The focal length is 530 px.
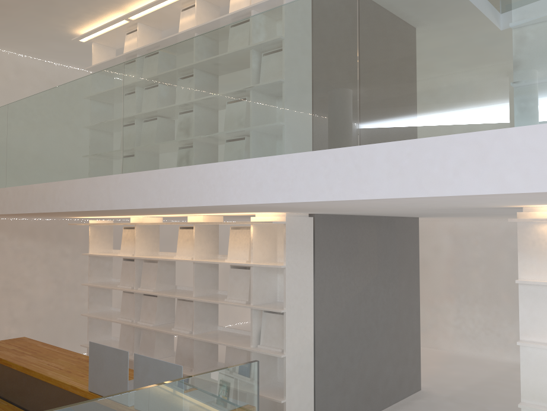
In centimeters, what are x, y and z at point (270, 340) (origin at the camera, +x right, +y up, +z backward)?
(-2, -105, -410)

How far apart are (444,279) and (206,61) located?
556 centimetres

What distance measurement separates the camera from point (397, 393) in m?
5.19

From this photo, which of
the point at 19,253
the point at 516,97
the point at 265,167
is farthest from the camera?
the point at 19,253

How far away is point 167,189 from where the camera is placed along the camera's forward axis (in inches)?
117

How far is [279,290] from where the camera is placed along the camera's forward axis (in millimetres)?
4377

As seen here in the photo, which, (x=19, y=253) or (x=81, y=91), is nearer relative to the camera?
(x=81, y=91)

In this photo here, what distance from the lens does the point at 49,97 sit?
4178 millimetres

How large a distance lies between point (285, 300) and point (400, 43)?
229cm

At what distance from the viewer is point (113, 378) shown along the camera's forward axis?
11.0ft

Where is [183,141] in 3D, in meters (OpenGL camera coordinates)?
(-0.52, 0.37, -3.07)

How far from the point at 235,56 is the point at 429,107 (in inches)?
46.0

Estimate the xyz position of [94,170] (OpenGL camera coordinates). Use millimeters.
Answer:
(-1258, 248, -3700)

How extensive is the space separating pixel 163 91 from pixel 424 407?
3825mm

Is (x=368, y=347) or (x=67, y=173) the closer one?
(x=67, y=173)

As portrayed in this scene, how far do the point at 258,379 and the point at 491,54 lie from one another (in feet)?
5.98

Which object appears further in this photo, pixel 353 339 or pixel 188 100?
pixel 353 339

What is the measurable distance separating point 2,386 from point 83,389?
4.41 ft

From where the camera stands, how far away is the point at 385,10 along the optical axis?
7.29 feet

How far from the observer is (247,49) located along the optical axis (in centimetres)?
275

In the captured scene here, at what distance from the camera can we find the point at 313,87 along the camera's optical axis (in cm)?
246

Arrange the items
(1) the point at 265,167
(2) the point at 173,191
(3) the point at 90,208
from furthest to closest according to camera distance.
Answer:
(3) the point at 90,208 > (2) the point at 173,191 > (1) the point at 265,167

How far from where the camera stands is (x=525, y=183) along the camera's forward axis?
1.73 m
